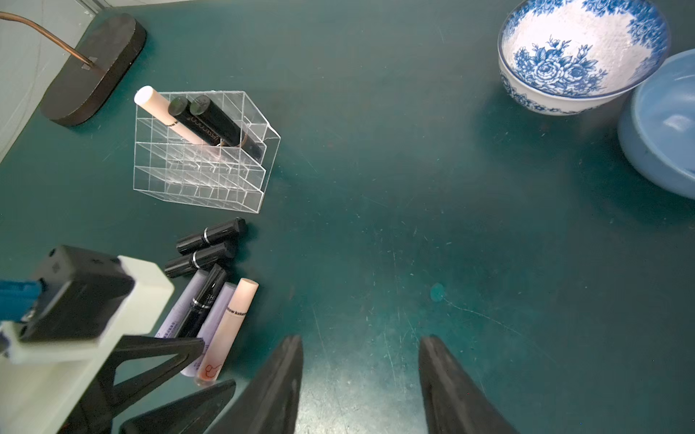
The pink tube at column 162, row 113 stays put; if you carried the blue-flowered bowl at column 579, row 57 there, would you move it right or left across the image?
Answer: left
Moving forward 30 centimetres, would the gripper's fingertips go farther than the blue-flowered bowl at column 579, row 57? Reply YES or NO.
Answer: YES
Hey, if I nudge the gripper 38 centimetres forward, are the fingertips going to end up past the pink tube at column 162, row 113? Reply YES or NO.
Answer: YES
